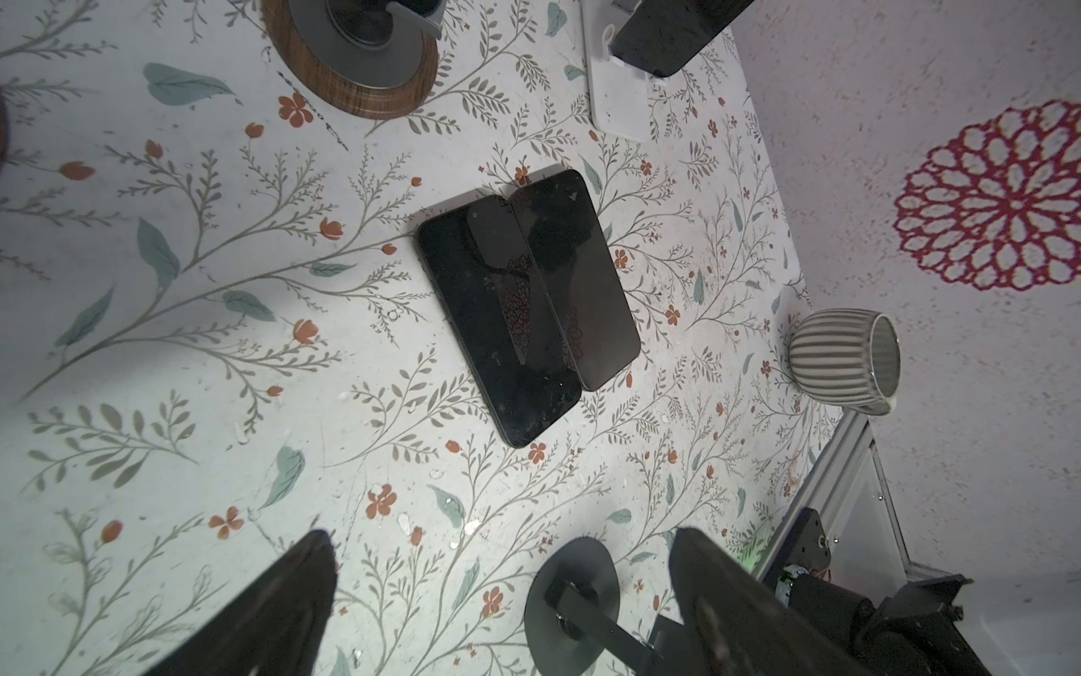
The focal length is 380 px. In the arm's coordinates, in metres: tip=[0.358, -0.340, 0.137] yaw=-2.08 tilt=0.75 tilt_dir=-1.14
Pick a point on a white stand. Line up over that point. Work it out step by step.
White stand: at (617, 80)
Where the gripper would land: (387, 459)
Error right in the picture ≈ 0.178 m
Error up in the picture ≈ 0.276 m
Picture right, in the arm's axes = (cos(yaw), sin(yaw)) = (cos(-2.08), sin(-2.08)) = (-0.487, -0.873)
Picture up, in the arm's axes = (-sin(yaw), cos(yaw)) = (0.873, -0.487)
Move = error right × picture right + error up × picture up = 0.178 × (-0.487, -0.873) + 0.276 × (0.873, -0.487) = (0.154, -0.290) m
New position = tip + move = (0.358, -0.340) + (0.154, -0.290) = (0.512, -0.630) m
Length of the move = √(0.154² + (-0.290)²) = 0.328 m
Already lined up (within 0.02 m)? 0.328 ≥ 0.02, so no
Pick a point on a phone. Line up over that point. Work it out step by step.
Phone: at (470, 243)
Where the gripper would land: (387, 459)
Error right in the picture ≈ 0.044 m
Error up in the picture ≈ 0.120 m
Picture right, in the arm's axes = (cos(yaw), sin(yaw)) = (cos(-2.08), sin(-2.08)) = (-0.487, -0.873)
Picture up, in the arm's axes = (-sin(yaw), cos(yaw)) = (0.873, -0.487)
Move = error right × picture right + error up × picture up = 0.044 × (-0.487, -0.873) + 0.120 × (0.873, -0.487) = (0.083, -0.097) m
New position = tip + move = (0.358, -0.340) + (0.083, -0.097) = (0.441, -0.437) m
Length of the move = √(0.083² + (-0.097)²) = 0.128 m
Already lined up (within 0.02 m)? 0.128 ≥ 0.02, so no
